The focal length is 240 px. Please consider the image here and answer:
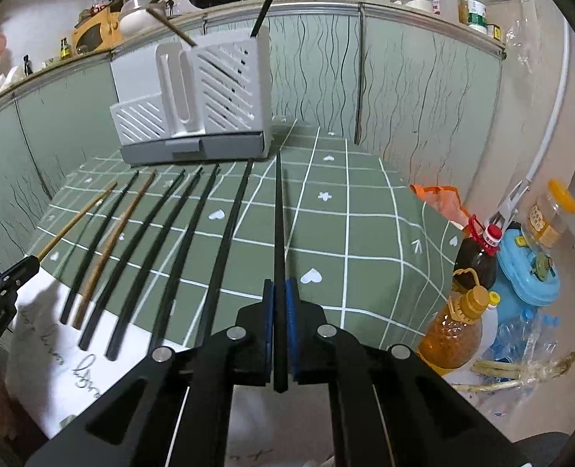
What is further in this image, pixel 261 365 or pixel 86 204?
pixel 86 204

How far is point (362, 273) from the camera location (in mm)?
173

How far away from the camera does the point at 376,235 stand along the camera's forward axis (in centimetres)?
20.0

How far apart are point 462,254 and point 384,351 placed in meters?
0.51

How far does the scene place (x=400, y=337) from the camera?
0.18m

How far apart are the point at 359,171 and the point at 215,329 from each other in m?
0.24

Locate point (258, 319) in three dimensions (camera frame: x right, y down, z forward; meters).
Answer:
(-0.012, 0.035, 0.090)

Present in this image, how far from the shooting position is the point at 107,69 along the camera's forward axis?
1.796 feet

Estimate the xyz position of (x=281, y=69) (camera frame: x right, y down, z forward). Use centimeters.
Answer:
(-1.1, -45.6, 54.8)

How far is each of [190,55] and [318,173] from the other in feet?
0.72

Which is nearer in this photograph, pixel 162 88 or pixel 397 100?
pixel 162 88

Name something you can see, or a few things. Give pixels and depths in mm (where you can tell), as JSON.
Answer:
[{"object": "black chopstick", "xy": [280, 254]}, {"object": "worktop", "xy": [357, 254], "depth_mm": 187}]

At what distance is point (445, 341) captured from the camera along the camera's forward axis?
1.019ft

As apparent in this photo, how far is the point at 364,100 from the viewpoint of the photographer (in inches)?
21.60

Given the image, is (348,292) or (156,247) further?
(156,247)

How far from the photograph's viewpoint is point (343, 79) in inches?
20.97

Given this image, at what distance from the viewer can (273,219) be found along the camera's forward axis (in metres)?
0.22

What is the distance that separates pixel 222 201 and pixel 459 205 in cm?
64.3
